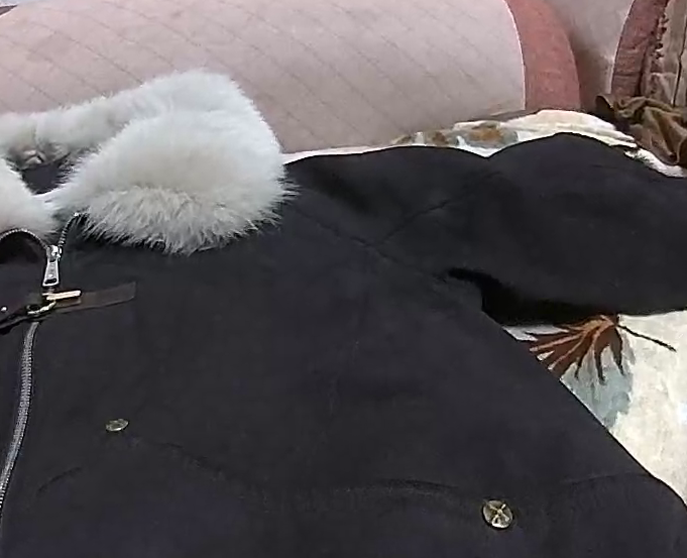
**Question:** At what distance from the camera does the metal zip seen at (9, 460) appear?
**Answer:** ~0.232 m

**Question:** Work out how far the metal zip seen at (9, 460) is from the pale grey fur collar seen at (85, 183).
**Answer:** ~0.245 m

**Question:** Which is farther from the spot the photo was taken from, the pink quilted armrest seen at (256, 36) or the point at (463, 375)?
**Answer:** the pink quilted armrest seen at (256, 36)

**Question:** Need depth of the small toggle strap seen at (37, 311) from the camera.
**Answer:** ~0.345 m

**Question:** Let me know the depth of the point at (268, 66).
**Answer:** ~0.644 m

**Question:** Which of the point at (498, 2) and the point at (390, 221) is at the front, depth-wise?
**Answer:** the point at (390, 221)

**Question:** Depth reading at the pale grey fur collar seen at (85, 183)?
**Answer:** ~0.422 m

